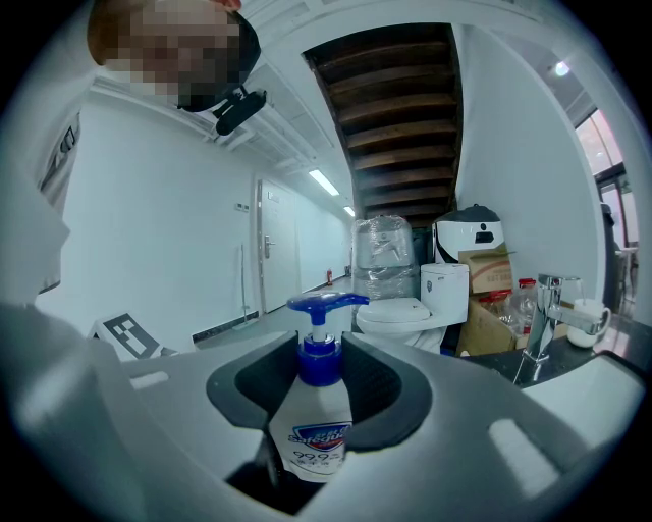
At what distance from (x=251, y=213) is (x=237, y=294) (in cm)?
106.4

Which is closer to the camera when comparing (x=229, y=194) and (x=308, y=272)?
(x=229, y=194)

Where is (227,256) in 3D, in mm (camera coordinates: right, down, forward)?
(-1122, -22, 1613)

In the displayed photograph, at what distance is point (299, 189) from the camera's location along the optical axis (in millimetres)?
2923

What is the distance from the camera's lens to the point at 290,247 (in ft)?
8.582

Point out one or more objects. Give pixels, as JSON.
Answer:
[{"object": "faucet", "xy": [546, 312]}, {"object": "bottle", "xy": [318, 433]}, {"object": "blue pump", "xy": [324, 305]}]

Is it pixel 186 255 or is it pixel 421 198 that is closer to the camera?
pixel 186 255

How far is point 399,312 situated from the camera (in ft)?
2.588

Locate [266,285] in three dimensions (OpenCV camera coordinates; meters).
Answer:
(-0.823, 0.391, 2.082)

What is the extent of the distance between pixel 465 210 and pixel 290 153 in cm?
231.8

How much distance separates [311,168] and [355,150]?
1090 millimetres

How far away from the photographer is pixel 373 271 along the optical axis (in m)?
1.204

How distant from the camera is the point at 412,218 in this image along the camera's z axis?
2077mm

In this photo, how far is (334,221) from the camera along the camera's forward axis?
4.469m

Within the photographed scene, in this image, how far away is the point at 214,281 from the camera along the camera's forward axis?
4.767 ft

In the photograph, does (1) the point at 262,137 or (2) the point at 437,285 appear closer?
(2) the point at 437,285

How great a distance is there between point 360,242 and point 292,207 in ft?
6.085

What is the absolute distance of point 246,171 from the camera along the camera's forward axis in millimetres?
1814
